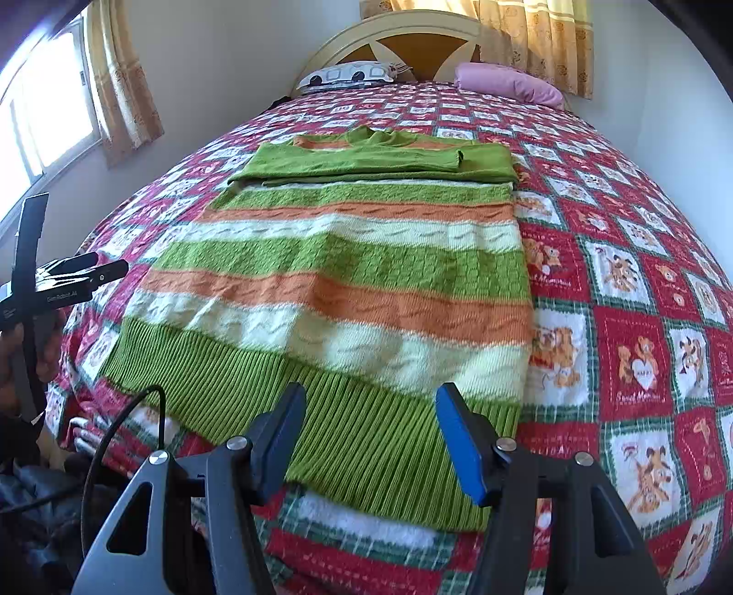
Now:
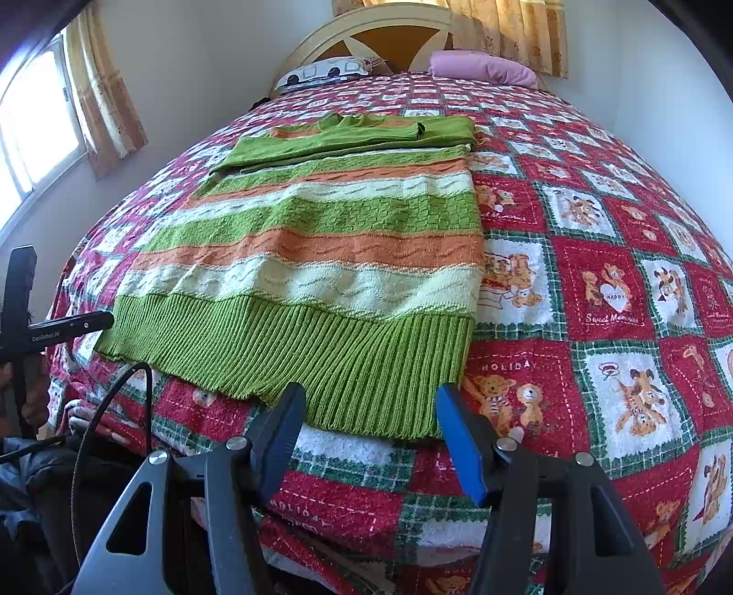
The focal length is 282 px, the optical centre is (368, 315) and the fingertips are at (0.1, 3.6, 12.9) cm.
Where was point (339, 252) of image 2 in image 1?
[382, 313]
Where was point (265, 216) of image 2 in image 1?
[294, 251]
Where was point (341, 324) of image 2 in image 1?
[385, 400]
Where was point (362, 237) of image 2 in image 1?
[407, 297]
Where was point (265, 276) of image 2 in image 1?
[299, 333]
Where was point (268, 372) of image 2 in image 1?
[308, 450]
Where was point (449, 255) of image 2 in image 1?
[499, 329]
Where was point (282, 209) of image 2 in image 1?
[315, 248]
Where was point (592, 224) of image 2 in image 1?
[630, 289]
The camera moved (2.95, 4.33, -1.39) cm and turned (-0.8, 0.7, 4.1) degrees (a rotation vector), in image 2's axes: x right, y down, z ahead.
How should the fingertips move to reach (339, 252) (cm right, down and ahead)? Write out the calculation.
Same point in image 1: (382, 313)
Lens distortion: small
Without the rotation = (382, 313) rotated by (0.8, -0.7, -4.1) degrees = (378, 308)
Parallax in y = 308 − 252 = 56 px
Pixels from centre = 308 − 315 = -7 px
Depth = (focal length × move down − pixels from centre × move ahead) / parallax = (282 × 4.33 − (-7) × (-1.39)) / 56 = (1221.06 − 9.73) / 56 = 1211.33 / 56 = 21.6 cm
Right of the camera = (x − centre x) × depth / focal length = (339 − 368) × 21.6 / 282 = -2.2 cm
Down from the camera = (y − centre y) × depth / focal length = (252 − 315) × 21.6 / 282 = -4.8 cm
From the fingertips = (right, down, depth) − fingertips = (-2.2, -4.8, 21.6) − (0.1, 3.6, 12.9) = (-2.3, -8.4, 8.7) cm
Is that point where the fingertips would close? no
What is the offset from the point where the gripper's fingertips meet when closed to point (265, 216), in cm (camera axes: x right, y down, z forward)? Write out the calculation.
Same point in image 1: (294, 251)
Lens distortion: too large to triangulate
Depth by eye ≈ 25.8 cm
Right of the camera ≈ -10.5 cm
Down from the camera ≈ -10.0 cm
From the fingertips = (right, down, depth) − fingertips = (-10.5, -10.0, 25.8) − (0.1, 3.6, 12.9) = (-10.6, -13.6, 12.9) cm
Is that point where the fingertips would close? no
